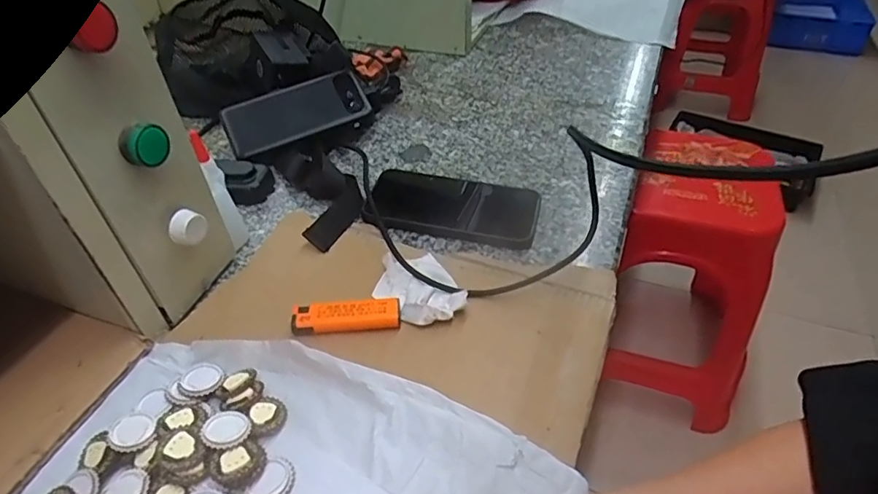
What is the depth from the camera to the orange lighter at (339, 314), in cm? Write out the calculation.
Edge pixels: (291, 320), (399, 312)
True size parallel to the image plane ≈ 8.1 cm
Size in the image = sqrt((399 - 291)^2 + (320 - 312)^2) = 108 px
Focal length ≈ 540 px
Depth = focal length * true size / size in the image = 540 * 8.1 / 108 = 40.5 cm
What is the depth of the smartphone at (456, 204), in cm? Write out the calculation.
Edge pixels: (372, 196), (537, 222)
True size parallel to the image plane ≈ 16.2 cm
Size in the image = sqrt((537 - 372)^2 + (222 - 196)^2) = 167 px
Depth = focal length * true size / size in the image = 540 * 16.2 / 167 = 52.4 cm
